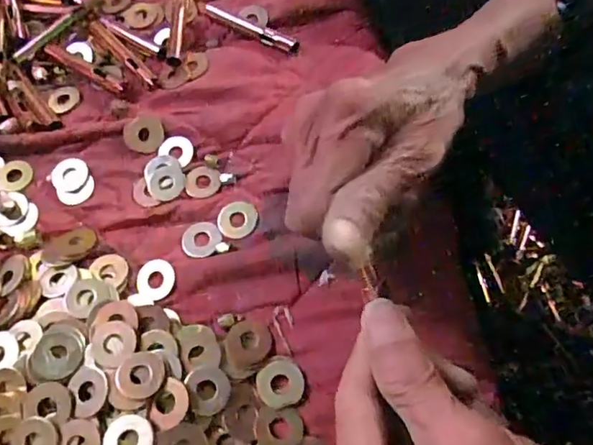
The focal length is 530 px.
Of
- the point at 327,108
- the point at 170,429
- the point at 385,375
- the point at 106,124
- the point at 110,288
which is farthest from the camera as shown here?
the point at 106,124

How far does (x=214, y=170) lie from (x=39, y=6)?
218mm

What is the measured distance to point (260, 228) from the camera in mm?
328

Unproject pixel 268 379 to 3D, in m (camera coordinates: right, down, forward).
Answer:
(-0.015, 0.084, 0.286)

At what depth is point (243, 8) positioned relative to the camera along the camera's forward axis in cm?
41.1

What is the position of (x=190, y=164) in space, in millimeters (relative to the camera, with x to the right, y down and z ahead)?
(-71, -39, 352)

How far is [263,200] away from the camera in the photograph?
337 millimetres

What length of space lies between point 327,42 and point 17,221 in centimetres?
25.3

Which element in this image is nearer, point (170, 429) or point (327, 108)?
point (327, 108)

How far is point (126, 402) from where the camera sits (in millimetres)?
268

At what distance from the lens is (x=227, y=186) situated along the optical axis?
343 millimetres

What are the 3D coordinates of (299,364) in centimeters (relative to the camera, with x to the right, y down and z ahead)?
(0.2, 7.7, 29.2)

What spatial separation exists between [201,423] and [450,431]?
5.30 inches

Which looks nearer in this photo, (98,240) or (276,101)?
(98,240)

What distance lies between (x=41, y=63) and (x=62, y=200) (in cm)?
12.6

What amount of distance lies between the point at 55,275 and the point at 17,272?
1.01 inches

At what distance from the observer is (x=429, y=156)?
234 millimetres

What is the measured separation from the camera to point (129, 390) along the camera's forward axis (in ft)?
0.886

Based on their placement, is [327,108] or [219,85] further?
[219,85]

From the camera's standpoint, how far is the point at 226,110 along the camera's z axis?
14.32 inches

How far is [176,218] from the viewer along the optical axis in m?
0.338

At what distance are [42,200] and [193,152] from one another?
0.105 m

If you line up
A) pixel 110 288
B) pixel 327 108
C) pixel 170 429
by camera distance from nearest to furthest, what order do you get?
pixel 327 108
pixel 170 429
pixel 110 288
